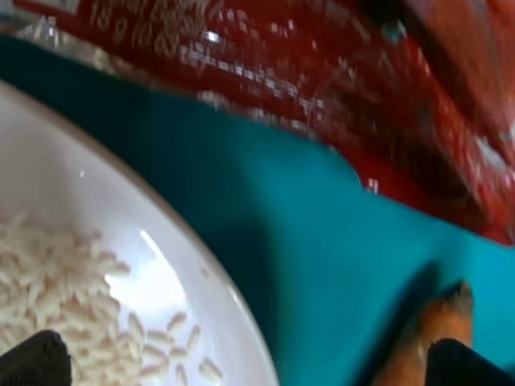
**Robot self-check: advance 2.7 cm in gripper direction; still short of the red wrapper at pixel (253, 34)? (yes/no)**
No

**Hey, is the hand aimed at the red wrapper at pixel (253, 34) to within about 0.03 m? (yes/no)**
No

